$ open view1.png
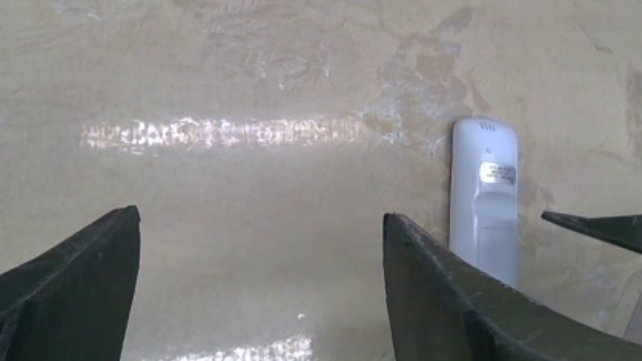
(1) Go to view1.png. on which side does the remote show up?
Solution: Right.
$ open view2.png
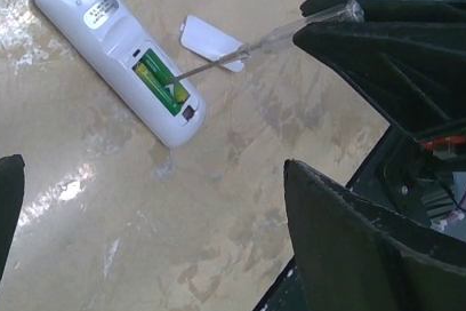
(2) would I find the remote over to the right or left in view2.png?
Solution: Left.
